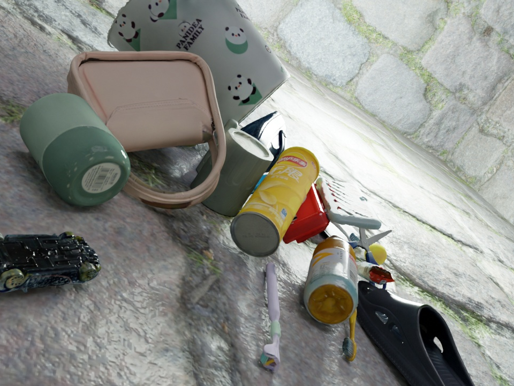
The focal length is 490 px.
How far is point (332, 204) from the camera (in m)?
0.76
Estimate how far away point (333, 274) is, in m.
0.65
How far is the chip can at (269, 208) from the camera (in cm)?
71.7
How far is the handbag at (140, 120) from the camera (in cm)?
65.5
